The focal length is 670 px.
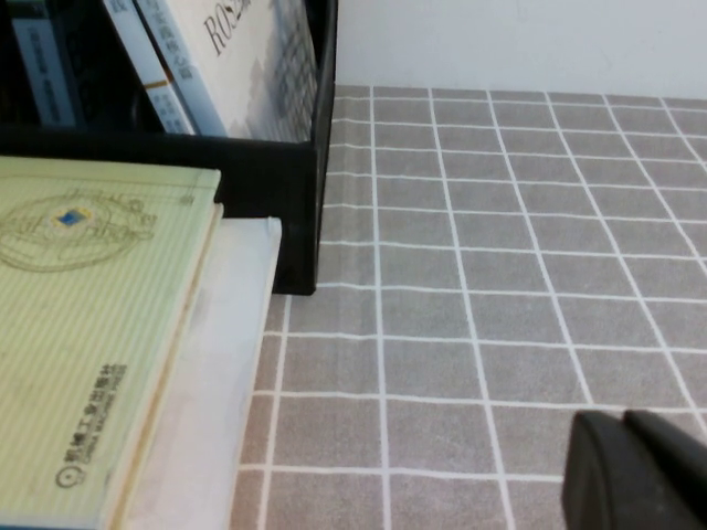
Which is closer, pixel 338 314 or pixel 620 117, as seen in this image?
pixel 338 314

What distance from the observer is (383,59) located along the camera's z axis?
55.6cm

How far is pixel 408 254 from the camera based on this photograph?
1.296 feet

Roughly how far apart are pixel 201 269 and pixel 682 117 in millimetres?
456

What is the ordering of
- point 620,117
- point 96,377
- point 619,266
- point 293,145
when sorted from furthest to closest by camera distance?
point 620,117
point 619,266
point 293,145
point 96,377

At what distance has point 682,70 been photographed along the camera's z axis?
22.27 inches

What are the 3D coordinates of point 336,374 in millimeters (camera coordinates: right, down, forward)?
(-7, 46, 321)

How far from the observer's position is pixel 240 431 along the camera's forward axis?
8.95 inches

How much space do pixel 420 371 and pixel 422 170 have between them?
188 mm

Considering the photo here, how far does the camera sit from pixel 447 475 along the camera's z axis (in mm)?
283

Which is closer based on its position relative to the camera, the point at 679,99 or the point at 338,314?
the point at 338,314

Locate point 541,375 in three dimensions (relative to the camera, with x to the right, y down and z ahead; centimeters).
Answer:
(9.3, 4.7, 32.9)

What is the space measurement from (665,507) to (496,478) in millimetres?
209

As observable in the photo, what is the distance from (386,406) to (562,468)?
80mm

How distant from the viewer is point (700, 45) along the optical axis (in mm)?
552

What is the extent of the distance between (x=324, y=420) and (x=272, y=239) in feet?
0.280

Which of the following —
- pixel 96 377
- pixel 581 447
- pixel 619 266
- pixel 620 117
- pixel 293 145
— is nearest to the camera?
pixel 581 447

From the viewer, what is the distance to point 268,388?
1.024ft

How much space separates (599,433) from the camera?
104 millimetres

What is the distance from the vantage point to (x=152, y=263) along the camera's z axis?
0.251 metres

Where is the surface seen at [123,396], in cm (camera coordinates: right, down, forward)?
(-6.8, 3.5, 20.2)

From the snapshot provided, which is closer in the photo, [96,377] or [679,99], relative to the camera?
[96,377]

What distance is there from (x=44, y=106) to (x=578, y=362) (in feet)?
1.033
